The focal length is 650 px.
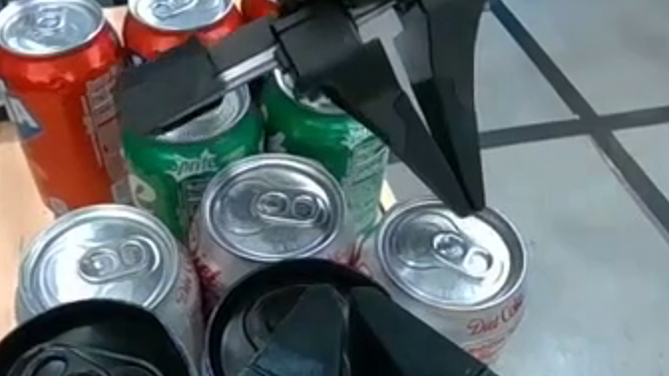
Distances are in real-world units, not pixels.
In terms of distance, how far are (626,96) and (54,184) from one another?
7.121 feet

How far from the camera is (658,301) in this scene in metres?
1.621

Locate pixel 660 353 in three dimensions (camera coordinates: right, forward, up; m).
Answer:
(0.748, 1.517, -0.382)

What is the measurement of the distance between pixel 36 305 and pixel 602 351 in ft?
4.996

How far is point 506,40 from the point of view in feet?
7.806

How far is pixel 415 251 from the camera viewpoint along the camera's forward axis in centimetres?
23.6

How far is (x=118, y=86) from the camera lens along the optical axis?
0.674ft

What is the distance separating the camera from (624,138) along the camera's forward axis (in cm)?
204.6

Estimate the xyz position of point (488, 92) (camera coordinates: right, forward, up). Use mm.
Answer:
(499, 2155, 311)

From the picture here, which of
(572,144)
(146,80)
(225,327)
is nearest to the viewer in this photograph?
(225,327)

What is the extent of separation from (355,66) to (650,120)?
84.54 inches

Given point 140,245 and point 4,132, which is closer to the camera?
point 140,245

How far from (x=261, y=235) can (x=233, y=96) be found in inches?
3.08

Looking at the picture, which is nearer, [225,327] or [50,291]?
[225,327]

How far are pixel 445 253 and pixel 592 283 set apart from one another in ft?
5.079

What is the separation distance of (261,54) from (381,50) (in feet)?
0.134

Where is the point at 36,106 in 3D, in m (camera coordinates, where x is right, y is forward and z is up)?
(-0.148, 0.313, 0.041)

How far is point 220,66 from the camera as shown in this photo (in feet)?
0.725

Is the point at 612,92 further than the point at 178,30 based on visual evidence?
Yes

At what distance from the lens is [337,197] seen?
0.251m

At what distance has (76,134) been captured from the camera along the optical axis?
32.9 centimetres

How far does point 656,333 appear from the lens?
5.104ft

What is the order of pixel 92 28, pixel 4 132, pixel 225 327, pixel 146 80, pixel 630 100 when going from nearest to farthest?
1. pixel 225 327
2. pixel 146 80
3. pixel 92 28
4. pixel 4 132
5. pixel 630 100
